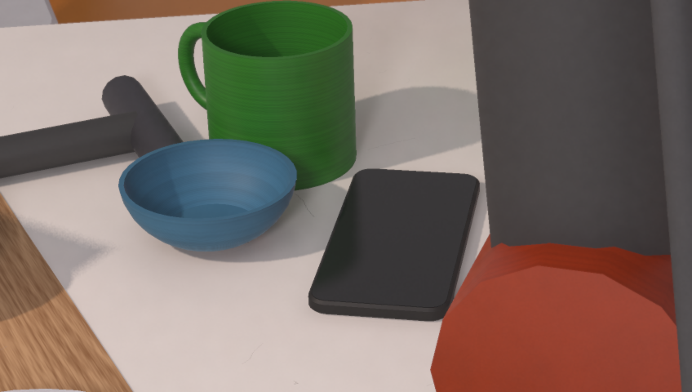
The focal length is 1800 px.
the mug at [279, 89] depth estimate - 40.2 inches.
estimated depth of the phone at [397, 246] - 38.3 inches.
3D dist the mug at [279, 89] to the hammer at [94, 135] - 5.0 inches.
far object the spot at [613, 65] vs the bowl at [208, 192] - The bowl at [208, 192].
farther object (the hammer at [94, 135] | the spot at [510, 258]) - The hammer at [94, 135].
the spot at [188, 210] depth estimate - 40.4 inches.
